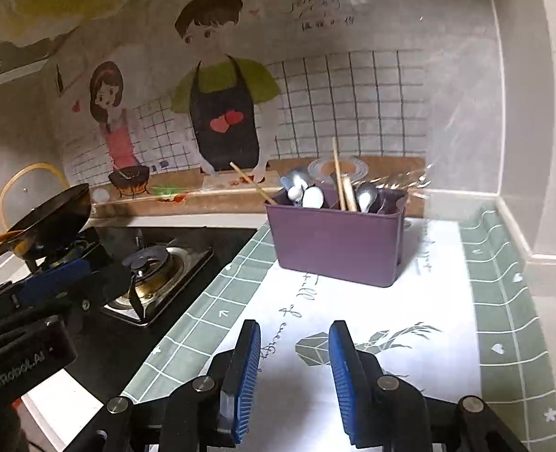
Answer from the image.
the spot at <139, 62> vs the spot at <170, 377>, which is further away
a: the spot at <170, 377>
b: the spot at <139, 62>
b
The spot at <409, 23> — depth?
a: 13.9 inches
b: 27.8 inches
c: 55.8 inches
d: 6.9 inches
a
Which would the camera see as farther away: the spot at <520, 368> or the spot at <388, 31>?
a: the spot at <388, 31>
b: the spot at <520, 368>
a
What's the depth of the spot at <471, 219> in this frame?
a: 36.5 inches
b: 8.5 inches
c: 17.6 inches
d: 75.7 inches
c
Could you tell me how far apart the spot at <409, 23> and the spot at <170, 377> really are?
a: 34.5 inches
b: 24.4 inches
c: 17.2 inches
b
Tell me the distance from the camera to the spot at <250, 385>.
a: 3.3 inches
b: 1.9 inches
a
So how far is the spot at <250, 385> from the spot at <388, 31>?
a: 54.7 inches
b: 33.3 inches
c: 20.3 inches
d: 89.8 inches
c
